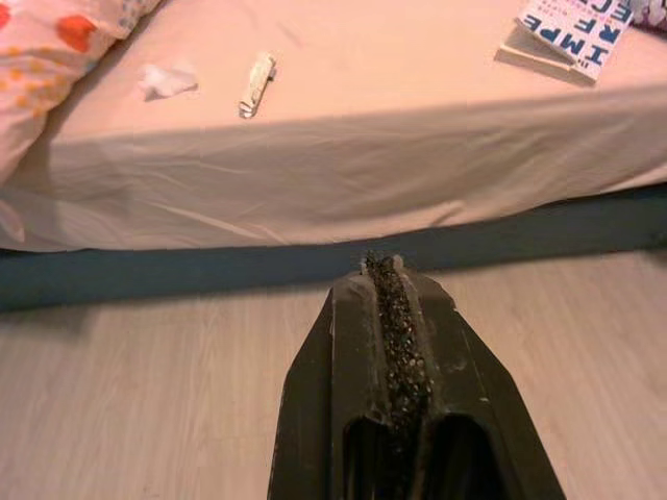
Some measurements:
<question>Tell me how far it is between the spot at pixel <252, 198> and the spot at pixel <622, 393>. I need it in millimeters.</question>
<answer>Roughly 698 millimeters.</answer>
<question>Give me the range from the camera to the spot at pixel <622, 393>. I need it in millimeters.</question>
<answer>Roughly 725 millimeters.</answer>
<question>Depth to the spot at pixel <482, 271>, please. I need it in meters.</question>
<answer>Roughly 0.900 meters.</answer>
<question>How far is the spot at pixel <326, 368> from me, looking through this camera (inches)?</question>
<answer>Roughly 2.8 inches.</answer>
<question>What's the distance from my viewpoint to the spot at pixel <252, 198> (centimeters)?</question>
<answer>Roughly 66.1 centimeters.</answer>
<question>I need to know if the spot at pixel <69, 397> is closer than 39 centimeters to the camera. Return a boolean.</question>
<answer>False</answer>
